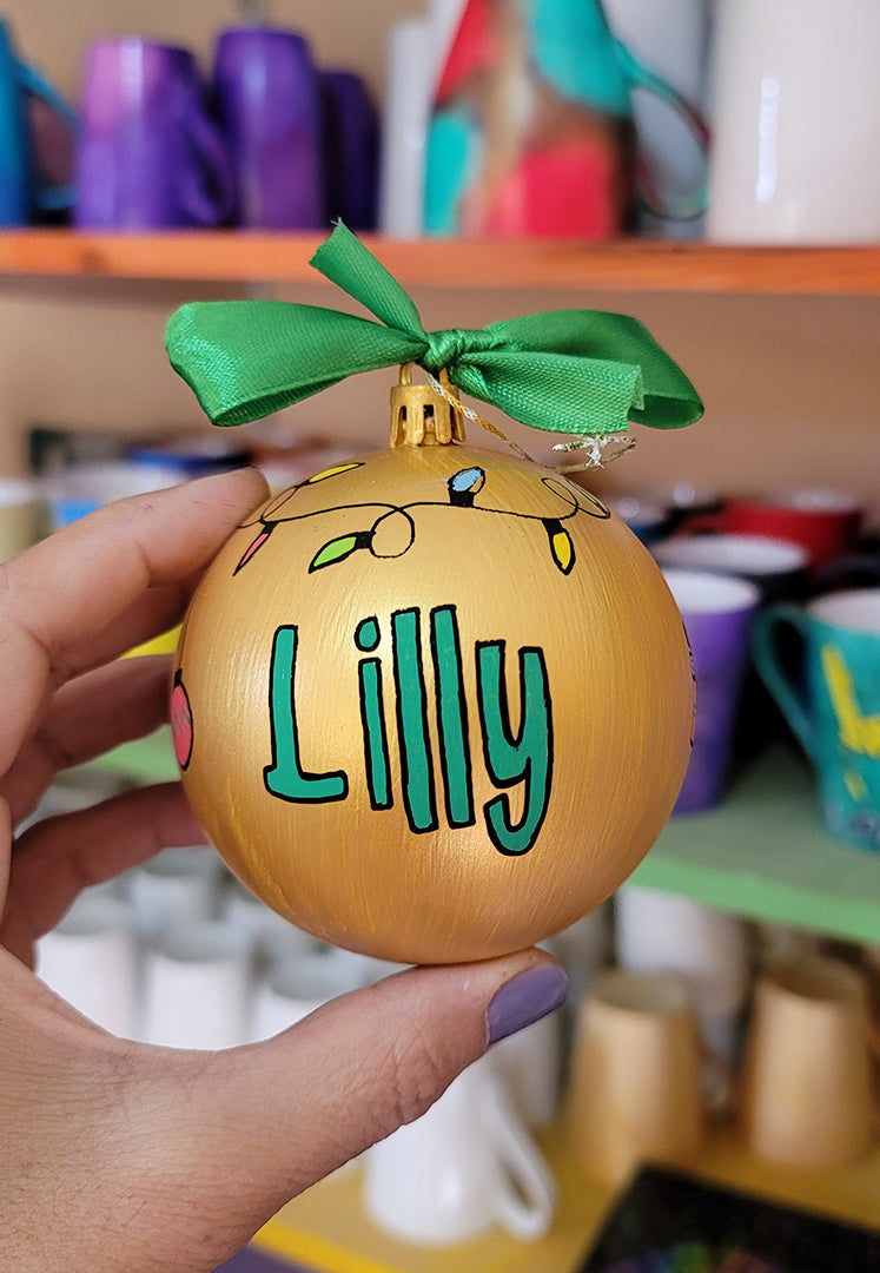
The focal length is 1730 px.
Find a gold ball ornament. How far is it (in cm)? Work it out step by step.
Location: (431, 697)
Edges: (421, 961), (442, 401)
Size in the image = √((442 - 421)² + (961 - 401)²) = 560 px
True size ≈ 8.5 cm
Depth = focal length × true size / size in the image = 1730 × 8.5 / 560 = 26.3 cm
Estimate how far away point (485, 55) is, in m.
0.365
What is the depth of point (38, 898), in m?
0.342
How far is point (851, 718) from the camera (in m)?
0.358
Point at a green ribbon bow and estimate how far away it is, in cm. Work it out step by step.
Location: (475, 362)
Edges: (170, 331), (692, 384)
Size in the image = √((692 - 170)² + (384 - 331)²) = 525 px
True size ≈ 8.5 cm
Depth = focal length × true size / size in the image = 1730 × 8.5 / 525 = 28.0 cm
